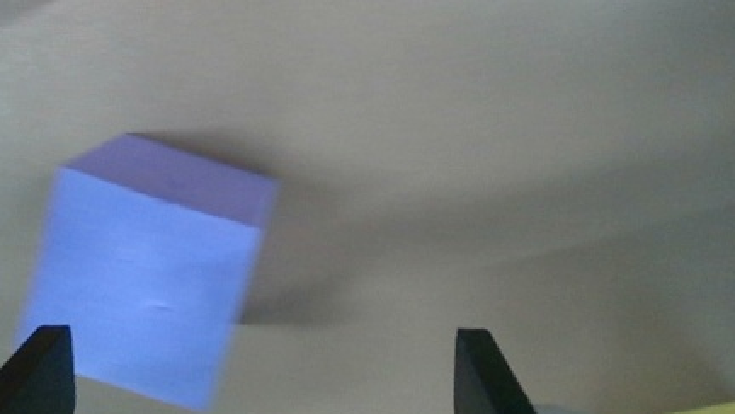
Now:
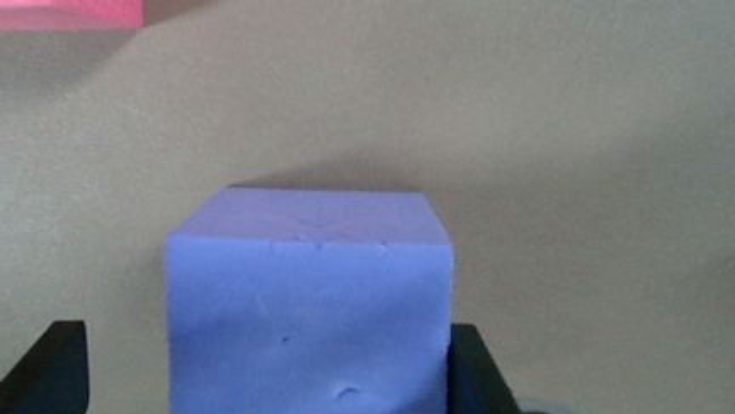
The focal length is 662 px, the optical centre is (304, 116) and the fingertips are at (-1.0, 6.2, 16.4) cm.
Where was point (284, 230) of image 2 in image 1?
[148, 184]
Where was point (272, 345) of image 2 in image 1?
[115, 262]
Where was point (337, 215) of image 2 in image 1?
[194, 181]
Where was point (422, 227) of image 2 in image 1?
[249, 209]
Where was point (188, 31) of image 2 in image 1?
[107, 2]
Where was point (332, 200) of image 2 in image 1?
[192, 164]
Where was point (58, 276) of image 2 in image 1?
out of view
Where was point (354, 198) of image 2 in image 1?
[215, 169]
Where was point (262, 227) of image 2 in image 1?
[133, 176]
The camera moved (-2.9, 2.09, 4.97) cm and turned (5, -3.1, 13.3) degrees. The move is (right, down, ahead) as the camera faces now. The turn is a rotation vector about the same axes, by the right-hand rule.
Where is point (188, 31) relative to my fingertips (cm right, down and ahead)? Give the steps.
Same point in image 1: (107, 2)
Lens distortion: small
Corrected for the turn = (107, 2) rotated by (-5, 3.1, -13.3) degrees = (133, 104)
Shift in y = 104 - 31 = 73 px
Pixels from centre = 104 - 116 = -12 px
Depth = (focal length * move down - pixels from centre * move ahead) / shift = (662 * 2.09 - (-12) * 4.97) / 73 = (1383.58 - (-59.64)) / 73 = 1443.22 / 73 = 19.8 cm
Right of the camera = (x - centre x) * depth / focal length = (188 - 304) * 19.8 / 662 = -3.5 cm
Down from the camera = (y - centre y) * depth / focal length = (31 - 116) * 19.8 / 662 = -2.5 cm
From the fingertips = (right, down, depth) - fingertips = (-3.5, -2.5, 19.8) - (-1.0, 6.2, 16.4) = (-2.5, -8.7, 3.4) cm
Would closing now pinch that exact spot? no
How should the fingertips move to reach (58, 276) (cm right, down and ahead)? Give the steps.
Same point in image 1: out of view, so can't triangulate
Depth: about 20.3 cm
Right of the camera = (x - centre x) * depth / focal length = (58 - 304) * 20.3 / 662 = -7.5 cm
Down from the camera = (y - centre y) * depth / focal length = (276 - 116) * 20.3 / 662 = 4.9 cm
From the fingertips = (right, down, depth) - fingertips = (-7.5, 4.9, 20.3) - (-1.0, 6.2, 16.4) = (-6.5, -1.3, 3.9) cm
Would closing now pinch that exact spot? no
